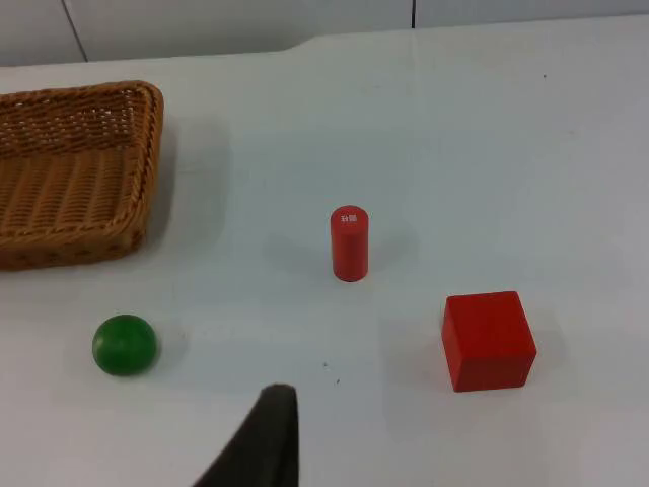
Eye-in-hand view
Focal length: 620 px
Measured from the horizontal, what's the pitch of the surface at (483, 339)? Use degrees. 1 deg
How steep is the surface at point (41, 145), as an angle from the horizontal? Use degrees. 77 deg
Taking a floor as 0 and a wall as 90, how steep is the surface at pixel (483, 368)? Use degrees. 87 deg
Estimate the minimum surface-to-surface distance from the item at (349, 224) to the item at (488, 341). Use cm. 8 cm
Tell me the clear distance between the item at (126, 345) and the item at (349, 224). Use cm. 14 cm
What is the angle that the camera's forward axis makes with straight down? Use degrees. 42 deg
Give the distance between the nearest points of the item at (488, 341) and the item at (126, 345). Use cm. 20 cm
